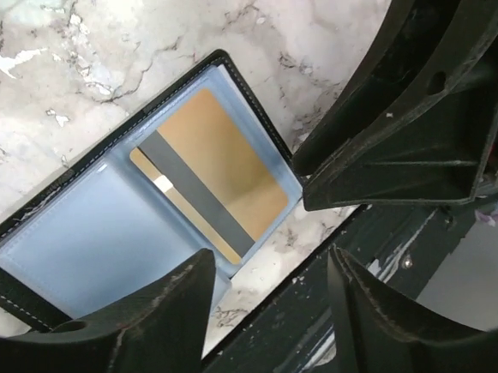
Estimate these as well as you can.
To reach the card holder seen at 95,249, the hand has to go left.
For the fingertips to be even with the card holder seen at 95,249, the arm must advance 10 millimeters.
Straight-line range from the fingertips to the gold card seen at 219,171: 73 millimeters.
